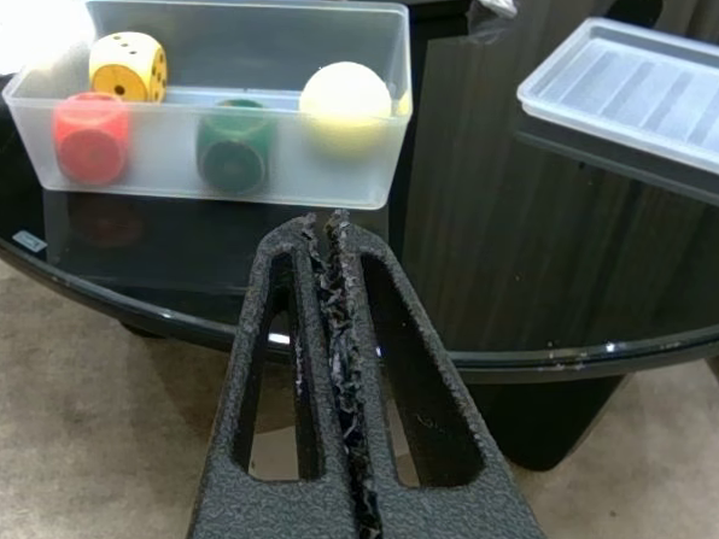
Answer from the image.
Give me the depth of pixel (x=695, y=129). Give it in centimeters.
Looks like 63.4 centimeters.
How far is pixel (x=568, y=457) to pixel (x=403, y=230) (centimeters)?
It's about 49.3 centimeters.
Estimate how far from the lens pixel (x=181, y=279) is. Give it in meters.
Pixel (x=181, y=279) sits about 0.473 meters away.
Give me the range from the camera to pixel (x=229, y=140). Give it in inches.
Maybe 19.7 inches.
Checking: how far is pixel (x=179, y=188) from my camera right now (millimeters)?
Estimated at 530 millimeters.
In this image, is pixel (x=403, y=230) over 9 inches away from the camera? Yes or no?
yes
